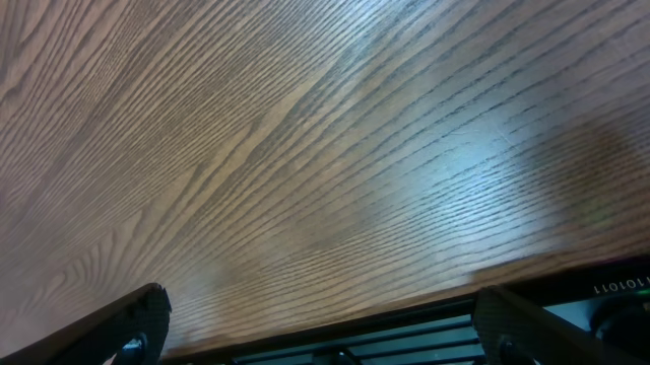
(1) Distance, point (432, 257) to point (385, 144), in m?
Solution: Around 0.099 metres.
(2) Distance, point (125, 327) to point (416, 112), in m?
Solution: Around 0.178 metres.
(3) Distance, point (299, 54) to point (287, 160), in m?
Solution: Around 0.078 metres.
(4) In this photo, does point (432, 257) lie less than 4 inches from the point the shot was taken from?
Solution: No.
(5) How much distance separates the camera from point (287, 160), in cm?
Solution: Estimated at 24.7 centimetres.
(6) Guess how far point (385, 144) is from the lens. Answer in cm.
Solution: Point (385, 144) sits about 21.6 centimetres away.
